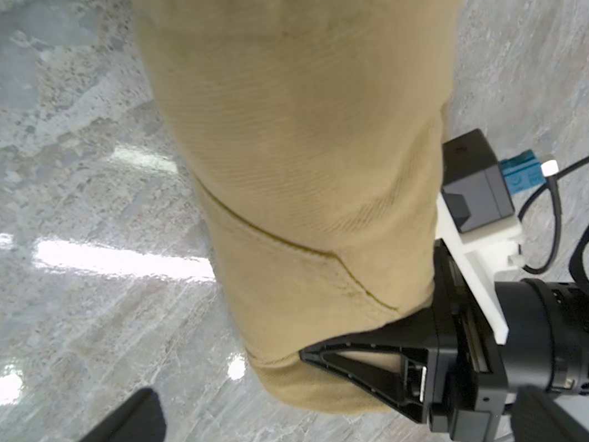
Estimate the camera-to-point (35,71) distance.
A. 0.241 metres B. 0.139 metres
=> B
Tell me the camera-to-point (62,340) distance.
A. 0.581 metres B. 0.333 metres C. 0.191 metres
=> C
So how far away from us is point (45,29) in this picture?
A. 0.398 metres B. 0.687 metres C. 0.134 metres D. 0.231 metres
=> C
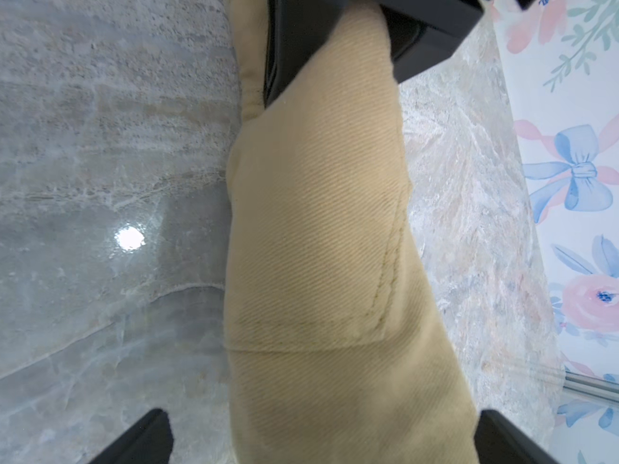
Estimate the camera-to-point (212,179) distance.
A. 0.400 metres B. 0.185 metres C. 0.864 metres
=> B
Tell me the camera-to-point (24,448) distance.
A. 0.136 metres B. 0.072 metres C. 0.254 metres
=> A
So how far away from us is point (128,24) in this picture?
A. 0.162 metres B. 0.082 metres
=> A
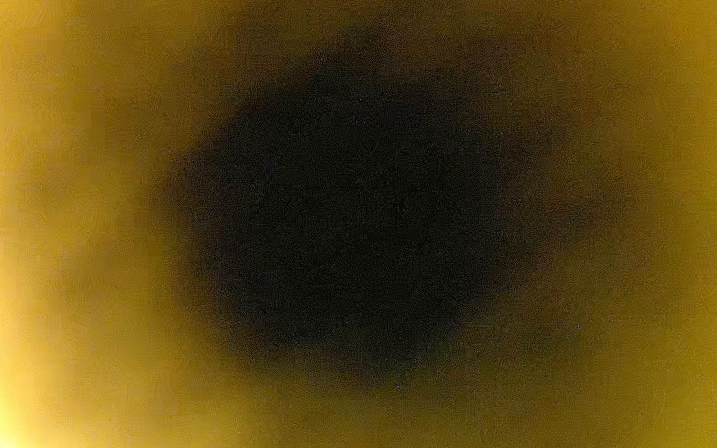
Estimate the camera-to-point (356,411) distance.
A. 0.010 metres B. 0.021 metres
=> B
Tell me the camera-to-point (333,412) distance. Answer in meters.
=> 0.017 metres
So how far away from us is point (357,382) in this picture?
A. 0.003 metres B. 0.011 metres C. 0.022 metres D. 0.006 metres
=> C
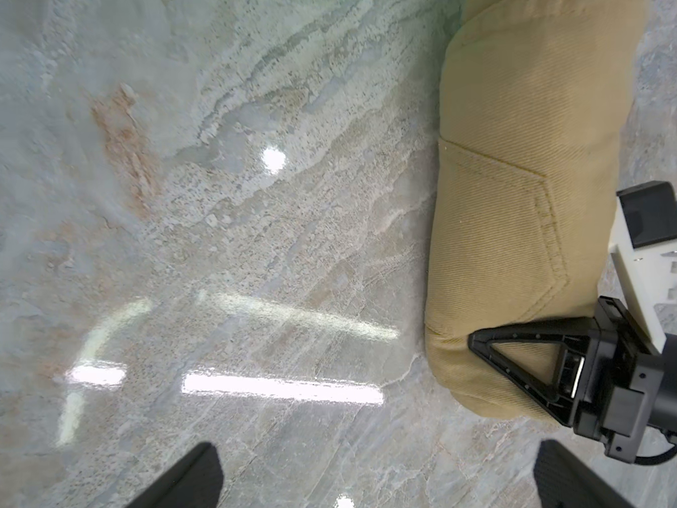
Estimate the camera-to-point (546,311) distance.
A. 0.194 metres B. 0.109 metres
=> A
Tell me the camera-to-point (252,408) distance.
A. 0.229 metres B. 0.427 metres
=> A
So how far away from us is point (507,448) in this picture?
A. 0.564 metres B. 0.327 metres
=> B
